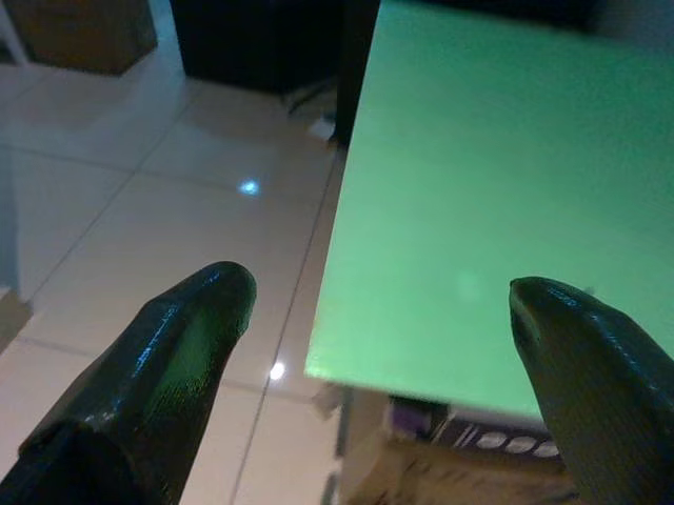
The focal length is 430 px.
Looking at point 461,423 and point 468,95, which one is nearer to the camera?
point 461,423

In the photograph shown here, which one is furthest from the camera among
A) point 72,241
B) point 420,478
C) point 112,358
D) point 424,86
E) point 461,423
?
point 72,241

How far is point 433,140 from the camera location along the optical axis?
422 mm

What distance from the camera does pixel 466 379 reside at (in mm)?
262

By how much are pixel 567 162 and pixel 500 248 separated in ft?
0.531

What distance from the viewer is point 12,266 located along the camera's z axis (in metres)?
0.938

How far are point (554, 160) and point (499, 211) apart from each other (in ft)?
0.381

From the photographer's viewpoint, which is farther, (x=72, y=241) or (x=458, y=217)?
(x=72, y=241)

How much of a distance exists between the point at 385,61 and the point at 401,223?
274mm

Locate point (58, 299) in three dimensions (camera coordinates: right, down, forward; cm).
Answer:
(-60.2, 9.6, 90.0)

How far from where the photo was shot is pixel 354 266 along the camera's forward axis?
0.310m

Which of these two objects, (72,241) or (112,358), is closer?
(112,358)

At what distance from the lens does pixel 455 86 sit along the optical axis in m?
0.500

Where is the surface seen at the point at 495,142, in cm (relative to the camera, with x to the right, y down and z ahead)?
(15.8, -11.4, 43.3)

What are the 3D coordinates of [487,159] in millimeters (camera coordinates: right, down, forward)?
(143, -92, 412)

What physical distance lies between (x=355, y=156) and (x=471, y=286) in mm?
163

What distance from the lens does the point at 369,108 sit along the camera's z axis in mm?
444

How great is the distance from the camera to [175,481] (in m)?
0.070

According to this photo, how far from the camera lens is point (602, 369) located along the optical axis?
69mm

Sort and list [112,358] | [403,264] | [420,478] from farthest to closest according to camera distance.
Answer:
1. [420,478]
2. [403,264]
3. [112,358]

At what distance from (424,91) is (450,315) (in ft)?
0.983

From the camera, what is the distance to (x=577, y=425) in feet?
0.237
